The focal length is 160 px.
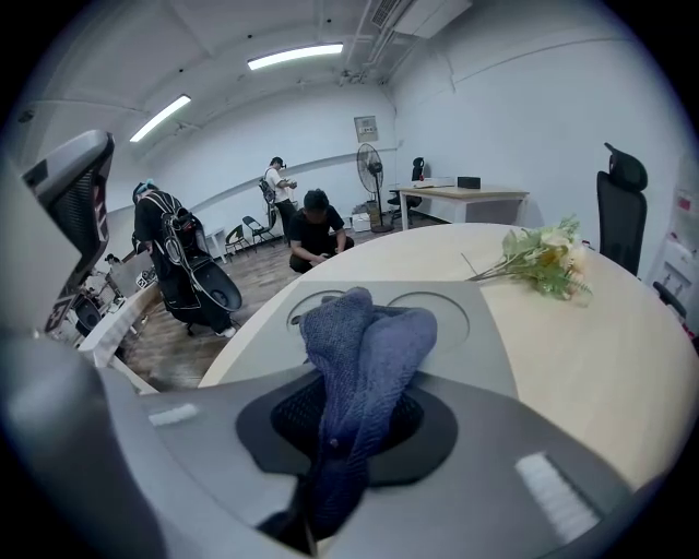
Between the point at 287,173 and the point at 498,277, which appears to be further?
the point at 287,173

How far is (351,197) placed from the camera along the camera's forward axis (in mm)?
3612

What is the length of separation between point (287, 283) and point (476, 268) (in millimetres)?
1979

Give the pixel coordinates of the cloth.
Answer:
[366, 343]

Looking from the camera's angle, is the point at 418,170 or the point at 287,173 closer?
the point at 418,170

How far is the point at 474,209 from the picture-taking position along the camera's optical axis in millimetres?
1847

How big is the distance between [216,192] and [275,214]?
5.605 ft

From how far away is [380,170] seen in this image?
7.670 ft

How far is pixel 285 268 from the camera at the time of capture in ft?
7.793

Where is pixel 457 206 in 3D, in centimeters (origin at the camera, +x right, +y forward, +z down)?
(80.6, 105.3, -54.3)

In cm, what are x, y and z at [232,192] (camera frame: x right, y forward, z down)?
(-263.3, 295.8, -192.7)

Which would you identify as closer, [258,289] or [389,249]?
[389,249]

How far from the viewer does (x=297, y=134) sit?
2650 mm

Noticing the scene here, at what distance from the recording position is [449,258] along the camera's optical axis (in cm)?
31.7

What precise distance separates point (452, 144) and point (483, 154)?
585 millimetres

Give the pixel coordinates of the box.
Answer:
(460, 318)

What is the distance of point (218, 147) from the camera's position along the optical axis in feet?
7.727

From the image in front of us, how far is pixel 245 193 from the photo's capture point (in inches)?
120.43

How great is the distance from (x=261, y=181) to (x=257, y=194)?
2.844 ft
